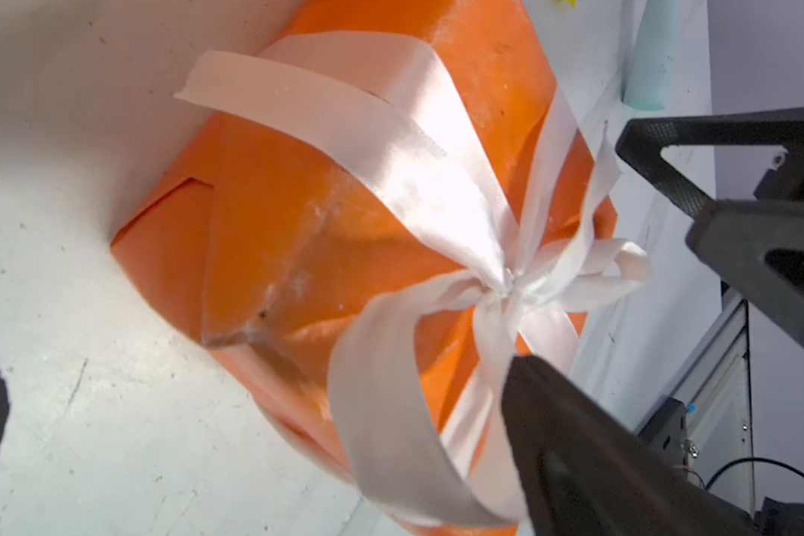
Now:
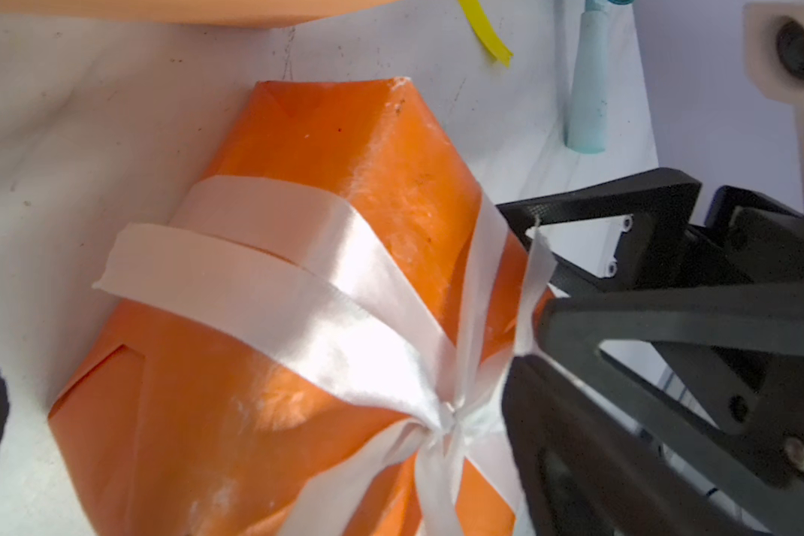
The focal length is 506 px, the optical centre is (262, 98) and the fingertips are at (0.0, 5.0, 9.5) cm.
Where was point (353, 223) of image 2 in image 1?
[435, 68]
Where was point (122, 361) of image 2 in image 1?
[189, 193]
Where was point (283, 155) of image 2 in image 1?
[360, 13]
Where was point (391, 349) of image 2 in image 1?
[465, 193]
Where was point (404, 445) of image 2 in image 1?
[464, 295]
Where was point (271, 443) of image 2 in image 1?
[344, 251]
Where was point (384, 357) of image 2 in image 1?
[457, 201]
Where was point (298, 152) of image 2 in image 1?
[377, 9]
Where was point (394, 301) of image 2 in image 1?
[469, 155]
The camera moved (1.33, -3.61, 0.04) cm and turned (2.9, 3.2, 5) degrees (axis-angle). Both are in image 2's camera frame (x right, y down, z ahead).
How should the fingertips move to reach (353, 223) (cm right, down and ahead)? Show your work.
In image 1: (435, 68)
Lens distortion: small
Without the rotation = (435, 68) rotated by (-2.9, -3.2, -5) degrees = (402, 80)
Parallax in y = 80 − 223 = -143 px
Pixels from centre = 80 − 98 = -18 px
Depth = (focal length × move down − pixels from centre × move ahead) ÷ parallax = (506 × (-3.61) − (-18) × 0.04) ÷ (-143) = (-1826.66 − (-0.72)) ÷ (-143) = -1825.94 ÷ (-143) = 12.8 cm
Right of the camera ≈ 2.3 cm
Down from the camera ≈ 3.0 cm
Offset = (right, down, depth) − fingertips = (2.3, 3.0, 12.8) − (0.0, 5.0, 9.5) = (2.3, -2.0, 3.3) cm
Between the fingers? no
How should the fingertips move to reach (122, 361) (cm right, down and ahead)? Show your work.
In image 1: (189, 193)
Lens distortion: small
Without the rotation = (189, 193) rotated by (-2.9, -3.2, -5) degrees = (169, 228)
Parallax in y = 228 − 361 = -133 px
Pixels from centre = 228 − 98 = 130 px
Depth = (focal length × move down − pixels from centre × move ahead) ÷ parallax = (506 × (-3.61) − 130 × 0.04) ÷ (-133) = (-1826.66 − 5.2) ÷ (-133) = -1831.86 ÷ (-133) = 13.8 cm
Right of the camera ≈ -3.8 cm
Down from the camera ≈ 6.7 cm
Offset = (right, down, depth) − fingertips = (-3.8, 6.7, 13.8) − (0.0, 5.0, 9.5) = (-3.8, 1.7, 4.3) cm
Between the fingers? no
